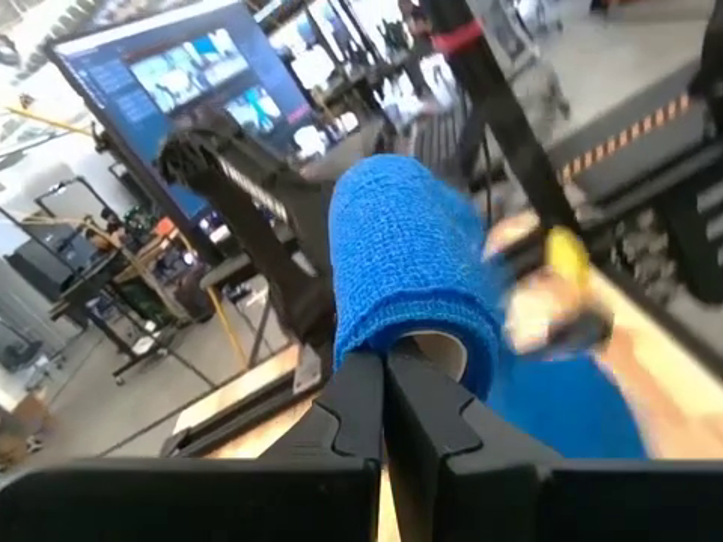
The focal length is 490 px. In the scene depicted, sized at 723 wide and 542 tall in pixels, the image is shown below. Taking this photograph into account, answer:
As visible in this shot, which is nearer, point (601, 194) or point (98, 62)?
point (601, 194)

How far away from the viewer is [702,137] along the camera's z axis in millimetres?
646

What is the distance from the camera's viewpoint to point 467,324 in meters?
0.10

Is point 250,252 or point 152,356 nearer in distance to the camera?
point 250,252

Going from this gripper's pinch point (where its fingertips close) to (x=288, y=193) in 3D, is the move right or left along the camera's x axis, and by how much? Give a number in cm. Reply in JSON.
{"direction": "left", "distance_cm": 7.0}

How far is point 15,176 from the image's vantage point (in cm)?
415.1

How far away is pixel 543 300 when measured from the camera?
615 mm

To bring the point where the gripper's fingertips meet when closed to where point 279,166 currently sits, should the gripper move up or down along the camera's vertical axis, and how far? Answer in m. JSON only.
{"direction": "up", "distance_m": 0.116}

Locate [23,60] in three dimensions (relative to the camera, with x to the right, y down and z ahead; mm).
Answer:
(-2898, -1802, 4025)

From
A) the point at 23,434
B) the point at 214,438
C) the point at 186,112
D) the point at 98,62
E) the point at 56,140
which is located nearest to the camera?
the point at 214,438

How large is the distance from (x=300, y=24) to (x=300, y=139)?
2.94m

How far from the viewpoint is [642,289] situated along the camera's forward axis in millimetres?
535

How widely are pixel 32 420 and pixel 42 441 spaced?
31.0cm

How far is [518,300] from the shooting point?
643mm

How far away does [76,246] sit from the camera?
3.90 meters

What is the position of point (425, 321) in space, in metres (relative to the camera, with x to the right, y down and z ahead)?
(0.013, 0.010, 0.100)

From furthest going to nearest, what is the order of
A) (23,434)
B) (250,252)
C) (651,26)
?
(23,434)
(651,26)
(250,252)

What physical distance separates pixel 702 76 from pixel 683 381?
39.5 cm

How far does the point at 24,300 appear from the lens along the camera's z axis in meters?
4.54

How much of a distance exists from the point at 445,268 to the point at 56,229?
4.54 metres

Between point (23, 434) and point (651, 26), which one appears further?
point (23, 434)

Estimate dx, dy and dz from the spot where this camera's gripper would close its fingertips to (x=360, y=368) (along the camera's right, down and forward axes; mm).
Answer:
(-5, -3, -24)

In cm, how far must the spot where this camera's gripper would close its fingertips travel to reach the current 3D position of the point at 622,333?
47.4

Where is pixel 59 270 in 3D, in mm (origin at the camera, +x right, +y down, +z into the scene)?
(-2454, -7, 3830)

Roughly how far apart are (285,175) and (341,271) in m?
0.33

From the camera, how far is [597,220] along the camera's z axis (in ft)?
2.09

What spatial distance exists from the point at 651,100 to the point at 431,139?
206.9cm
